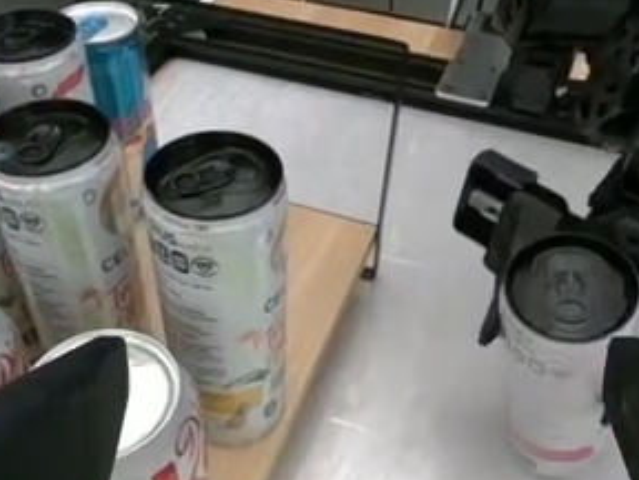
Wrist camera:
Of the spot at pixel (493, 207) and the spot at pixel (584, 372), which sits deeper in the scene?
The spot at pixel (493, 207) is the farther one.
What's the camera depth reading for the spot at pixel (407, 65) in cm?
It's roughly 72.4 centimeters from the lens.
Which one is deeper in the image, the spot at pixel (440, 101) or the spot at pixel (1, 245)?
The spot at pixel (440, 101) is farther.
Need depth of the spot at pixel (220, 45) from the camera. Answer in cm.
The camera is 74.0 centimeters from the spot at pixel (220, 45).
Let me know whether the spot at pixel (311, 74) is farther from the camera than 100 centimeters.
no
